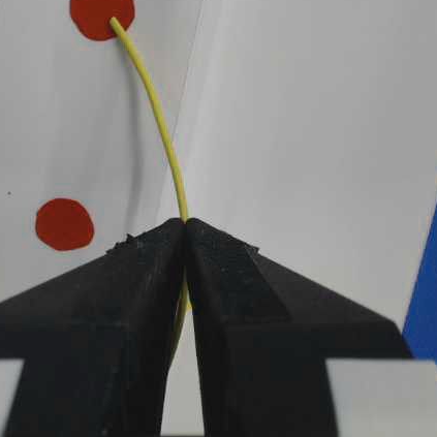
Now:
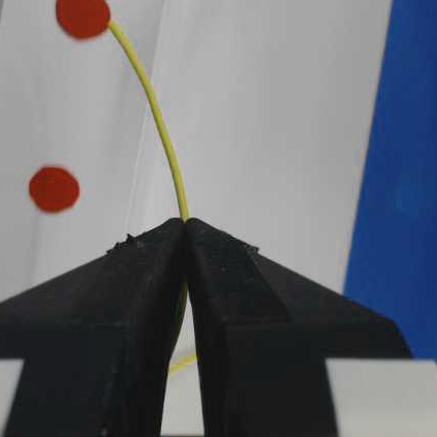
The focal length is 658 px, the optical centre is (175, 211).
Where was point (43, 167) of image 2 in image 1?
out of view
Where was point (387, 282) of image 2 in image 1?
out of view
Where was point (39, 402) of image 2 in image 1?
on the gripper
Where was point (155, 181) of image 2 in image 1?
[224, 13]
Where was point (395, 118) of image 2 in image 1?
out of view
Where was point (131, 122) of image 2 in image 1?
out of view
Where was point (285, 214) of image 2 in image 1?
[382, 62]
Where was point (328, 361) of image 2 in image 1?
on the gripper
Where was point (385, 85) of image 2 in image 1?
out of view
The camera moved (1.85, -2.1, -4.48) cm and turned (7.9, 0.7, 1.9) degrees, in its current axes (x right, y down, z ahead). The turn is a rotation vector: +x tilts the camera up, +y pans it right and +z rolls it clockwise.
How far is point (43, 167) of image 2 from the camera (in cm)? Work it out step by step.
Match in image 1: out of view, so can't triangulate
Depth by eye: about 22.4 cm
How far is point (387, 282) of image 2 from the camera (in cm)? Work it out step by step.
Match in image 1: out of view, so can't triangulate
Depth by eye: about 26.6 cm
